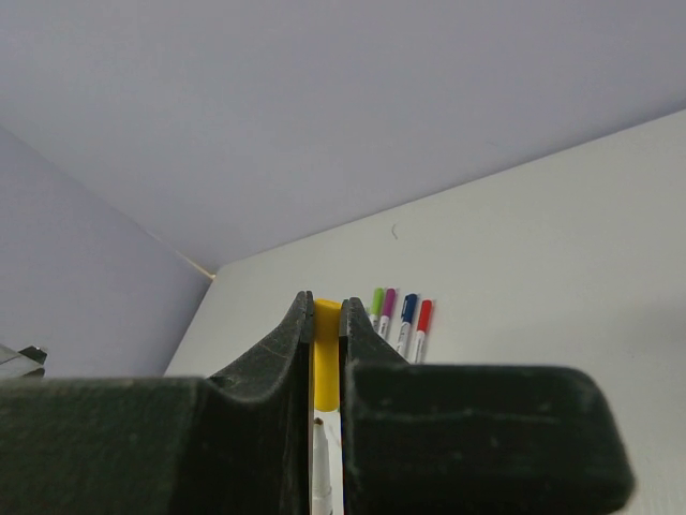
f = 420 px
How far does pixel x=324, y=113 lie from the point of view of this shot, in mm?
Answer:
568
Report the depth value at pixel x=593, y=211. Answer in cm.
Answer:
45
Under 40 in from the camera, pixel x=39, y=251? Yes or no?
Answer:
Yes
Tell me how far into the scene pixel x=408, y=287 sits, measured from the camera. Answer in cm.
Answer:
55
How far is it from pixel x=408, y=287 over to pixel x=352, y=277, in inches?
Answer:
4
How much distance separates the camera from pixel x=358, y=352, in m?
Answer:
0.09
